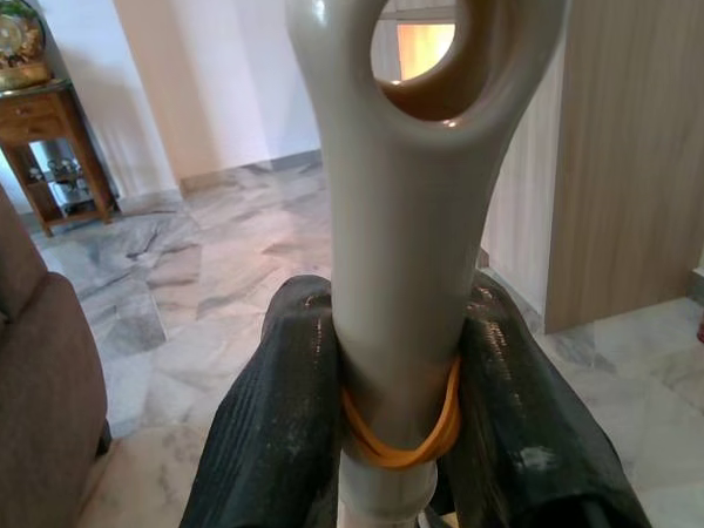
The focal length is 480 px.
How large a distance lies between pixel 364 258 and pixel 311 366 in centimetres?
1.6

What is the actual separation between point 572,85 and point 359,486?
3.384ft

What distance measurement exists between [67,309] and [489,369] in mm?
1092

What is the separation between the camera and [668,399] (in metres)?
1.006

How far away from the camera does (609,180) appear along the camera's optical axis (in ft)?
3.467

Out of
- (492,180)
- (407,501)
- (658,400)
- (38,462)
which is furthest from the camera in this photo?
(658,400)

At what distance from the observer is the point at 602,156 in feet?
3.360

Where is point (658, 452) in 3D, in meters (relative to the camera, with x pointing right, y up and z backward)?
(0.587, -0.360, -0.905)

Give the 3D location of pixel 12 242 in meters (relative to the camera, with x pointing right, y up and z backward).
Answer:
(-0.642, 0.041, -0.902)

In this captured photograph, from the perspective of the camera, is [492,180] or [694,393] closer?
[492,180]

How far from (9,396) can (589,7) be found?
4.075ft

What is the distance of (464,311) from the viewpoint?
0.229 ft

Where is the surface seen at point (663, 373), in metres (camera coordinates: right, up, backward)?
(0.705, -0.248, -1.071)

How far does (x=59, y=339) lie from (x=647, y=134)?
1282 mm

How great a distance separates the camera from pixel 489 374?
0.210ft

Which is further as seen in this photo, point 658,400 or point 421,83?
point 658,400

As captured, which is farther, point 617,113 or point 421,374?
point 617,113

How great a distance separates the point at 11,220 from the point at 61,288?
0.159 meters

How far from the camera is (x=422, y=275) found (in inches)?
2.43

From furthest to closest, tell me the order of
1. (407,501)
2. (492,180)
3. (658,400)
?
1. (658,400)
2. (407,501)
3. (492,180)

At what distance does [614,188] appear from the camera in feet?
3.510

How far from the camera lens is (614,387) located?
1.053 metres

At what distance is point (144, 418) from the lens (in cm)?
119.9
